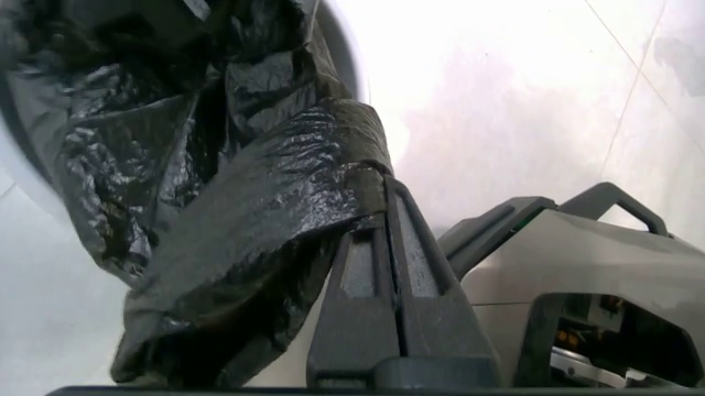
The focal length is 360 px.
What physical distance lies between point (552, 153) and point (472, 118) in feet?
0.622

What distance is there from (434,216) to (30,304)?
0.514 m

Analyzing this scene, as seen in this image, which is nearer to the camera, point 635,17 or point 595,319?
point 595,319

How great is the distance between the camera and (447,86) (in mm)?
571

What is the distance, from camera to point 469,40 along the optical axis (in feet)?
1.927

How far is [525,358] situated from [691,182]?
0.872m

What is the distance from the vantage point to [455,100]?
576 millimetres

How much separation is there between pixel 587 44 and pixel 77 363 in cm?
95.6

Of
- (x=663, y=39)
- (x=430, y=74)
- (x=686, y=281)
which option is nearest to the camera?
(x=686, y=281)

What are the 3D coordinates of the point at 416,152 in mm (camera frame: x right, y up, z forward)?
(104, 72, 551)

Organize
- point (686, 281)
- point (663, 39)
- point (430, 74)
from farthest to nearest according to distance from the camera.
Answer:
point (663, 39) → point (430, 74) → point (686, 281)

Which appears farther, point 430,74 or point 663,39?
point 663,39

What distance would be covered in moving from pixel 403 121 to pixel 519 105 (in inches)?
9.21

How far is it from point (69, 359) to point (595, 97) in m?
0.932

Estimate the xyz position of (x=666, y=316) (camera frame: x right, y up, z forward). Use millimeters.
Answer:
(353, -130, 396)

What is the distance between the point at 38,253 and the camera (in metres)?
0.390

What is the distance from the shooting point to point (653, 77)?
783mm

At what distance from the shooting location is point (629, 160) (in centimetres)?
74.8

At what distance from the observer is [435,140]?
1.845 ft

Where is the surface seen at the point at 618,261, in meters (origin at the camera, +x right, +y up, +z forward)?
(0.276, -0.063, 0.364)

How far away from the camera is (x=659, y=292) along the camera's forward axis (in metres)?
0.388

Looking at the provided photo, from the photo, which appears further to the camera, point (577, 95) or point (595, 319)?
point (577, 95)

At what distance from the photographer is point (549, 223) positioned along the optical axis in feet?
1.090
